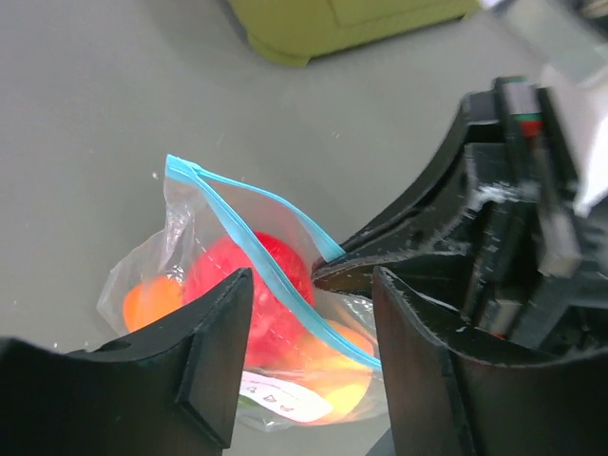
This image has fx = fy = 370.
Comparing point column 383, row 115 and point column 354, row 435, the smaller distance from the camera belongs to point column 354, row 435.
Comparing point column 485, row 66 and point column 266, row 71, the smaller distance from the camera belongs to point column 266, row 71.
Comparing point column 20, row 173 and point column 413, row 268, the smaller distance from the camera belongs to point column 413, row 268.
Point column 560, row 20 has a depth from the camera of 8cm.
